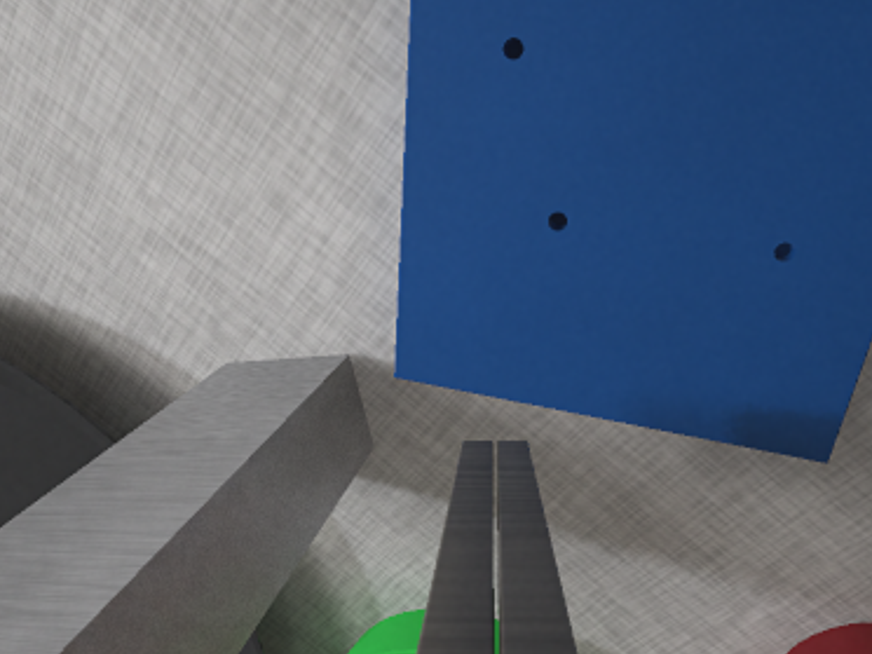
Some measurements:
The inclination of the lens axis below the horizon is 60°.
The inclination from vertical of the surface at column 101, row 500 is 0°.
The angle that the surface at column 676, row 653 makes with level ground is 0°.
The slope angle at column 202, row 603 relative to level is 90°.
